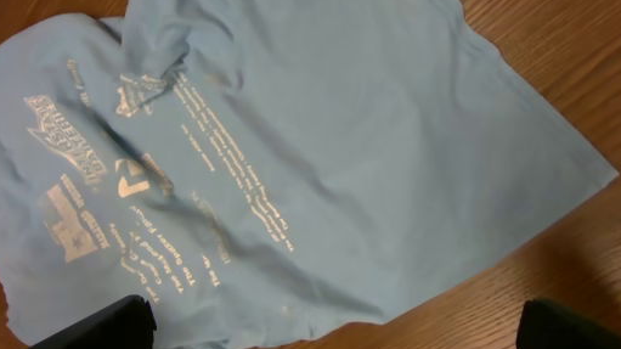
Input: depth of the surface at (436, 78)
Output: 30.3 cm
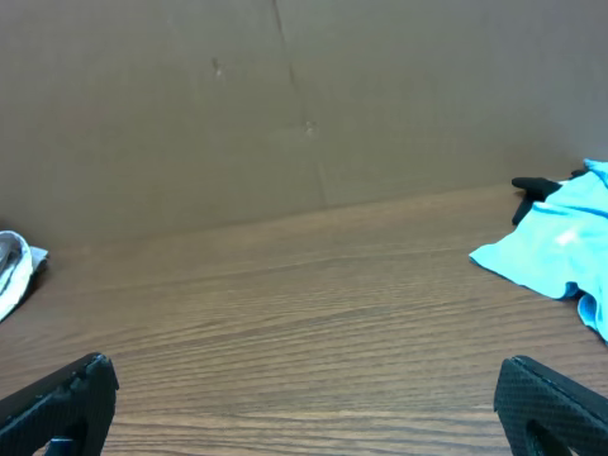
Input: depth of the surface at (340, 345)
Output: 37.0 cm
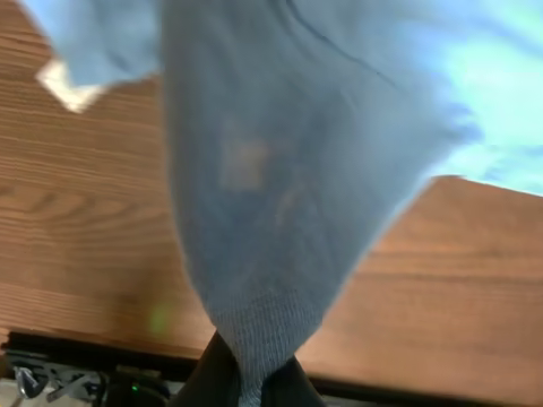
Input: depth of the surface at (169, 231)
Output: 27.2 cm
